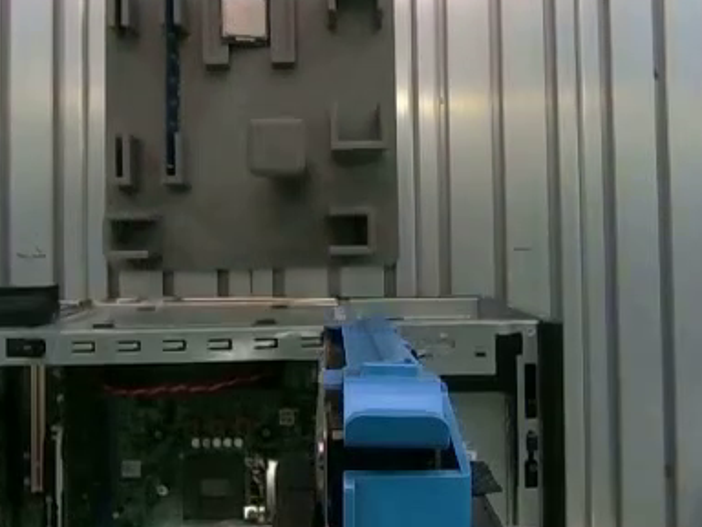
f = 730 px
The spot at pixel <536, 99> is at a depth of 52.4 centimetres.
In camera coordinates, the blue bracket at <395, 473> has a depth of 12.5 centimetres.
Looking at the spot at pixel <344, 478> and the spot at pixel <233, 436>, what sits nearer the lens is the spot at pixel <344, 478>.
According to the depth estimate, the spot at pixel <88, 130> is 51.8 centimetres from the camera.
